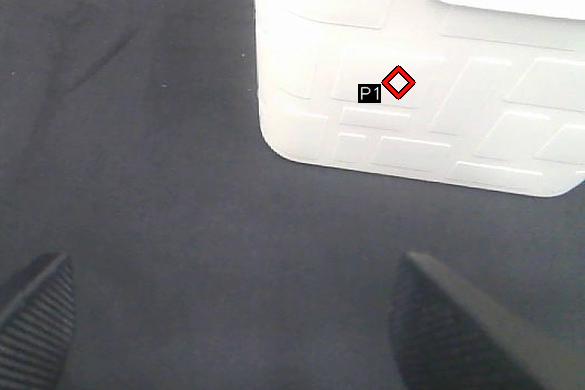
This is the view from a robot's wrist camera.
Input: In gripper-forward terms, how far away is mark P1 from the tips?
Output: 16.6 cm
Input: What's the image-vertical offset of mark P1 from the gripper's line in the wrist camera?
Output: Up: 0.6 cm
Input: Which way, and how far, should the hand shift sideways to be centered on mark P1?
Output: Right: 8.6 cm
